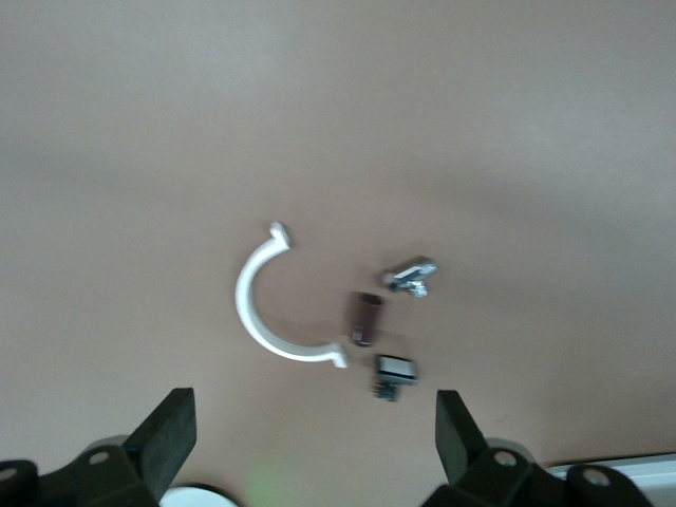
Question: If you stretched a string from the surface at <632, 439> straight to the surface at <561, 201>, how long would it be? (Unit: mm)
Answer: About 383 mm, straight-line.

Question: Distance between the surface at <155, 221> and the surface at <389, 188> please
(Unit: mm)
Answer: Best guess: 276 mm.

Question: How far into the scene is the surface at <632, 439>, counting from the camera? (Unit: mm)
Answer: It's roughly 580 mm from the lens.

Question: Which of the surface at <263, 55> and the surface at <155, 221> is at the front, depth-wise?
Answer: the surface at <263, 55>

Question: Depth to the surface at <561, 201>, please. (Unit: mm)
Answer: Roughly 463 mm from the viewpoint.

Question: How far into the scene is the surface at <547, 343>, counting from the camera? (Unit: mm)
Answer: 528 mm from the camera.

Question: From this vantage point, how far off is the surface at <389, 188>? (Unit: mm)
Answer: Somewhere near 462 mm.

